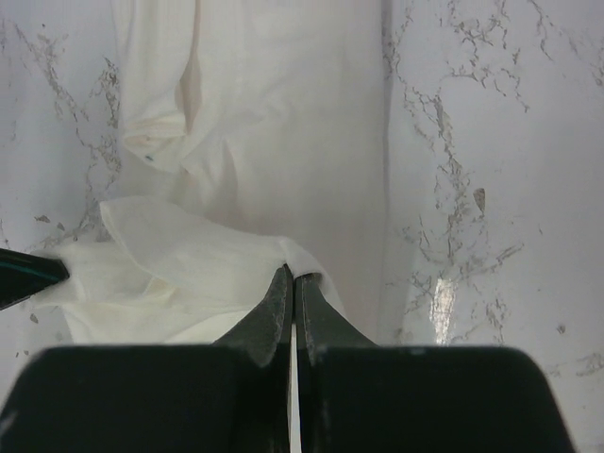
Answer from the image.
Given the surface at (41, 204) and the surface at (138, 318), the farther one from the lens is the surface at (41, 204).
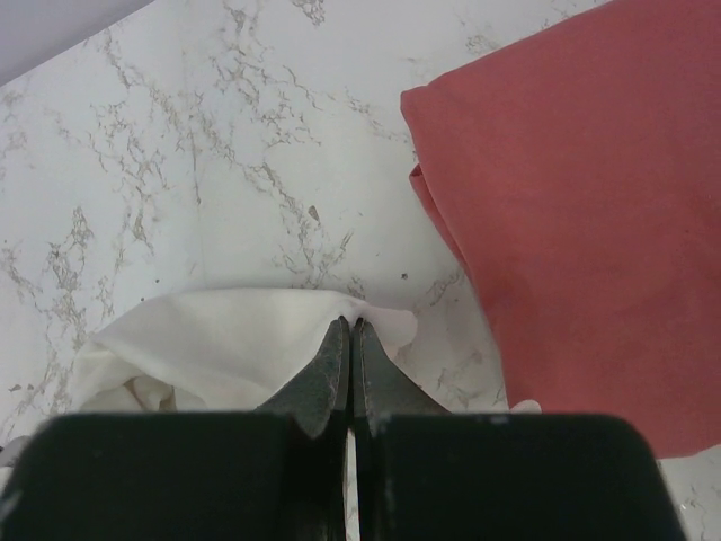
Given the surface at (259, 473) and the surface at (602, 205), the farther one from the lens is the surface at (602, 205).
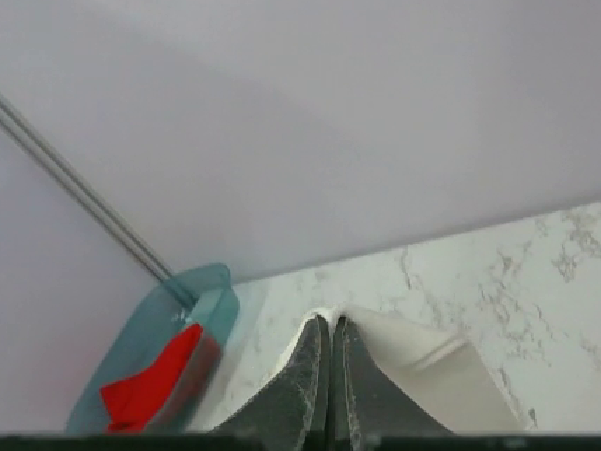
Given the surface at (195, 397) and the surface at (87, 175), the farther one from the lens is the surface at (87, 175).
